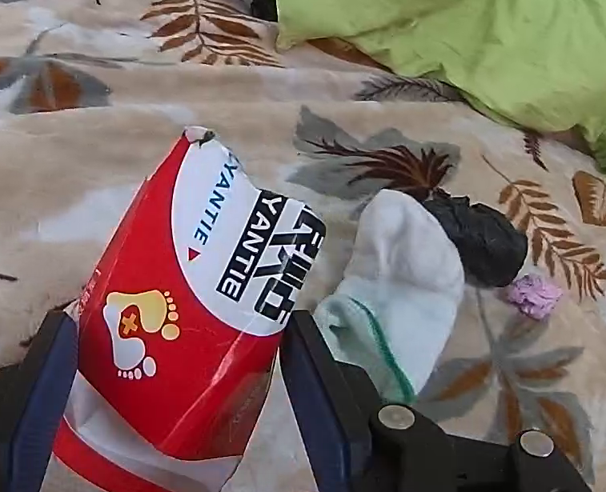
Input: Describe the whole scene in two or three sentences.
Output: A gripper with dark jaws holds a crumpled red and white package over a beige fabric printed with leaves and flowers. Beside it lie a white sock with green trim, a crumpled black item and a small pinkish-purple scrap. A bright green cloth covers the upper right corner.
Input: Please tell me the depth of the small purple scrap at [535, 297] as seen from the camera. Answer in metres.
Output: 0.30
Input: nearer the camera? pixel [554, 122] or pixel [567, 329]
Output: pixel [567, 329]
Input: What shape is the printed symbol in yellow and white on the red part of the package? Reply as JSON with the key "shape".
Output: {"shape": "pair of footprints"}
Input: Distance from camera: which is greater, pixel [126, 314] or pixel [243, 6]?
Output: pixel [243, 6]
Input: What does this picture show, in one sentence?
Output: A gripper is grasping a red and white package above a leaf-patterned fabric with a few small items scattered on it.
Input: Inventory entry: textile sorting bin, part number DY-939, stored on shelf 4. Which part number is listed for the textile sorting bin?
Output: The part number listed is DY-939.
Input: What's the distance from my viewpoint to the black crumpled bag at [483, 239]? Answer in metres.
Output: 0.28
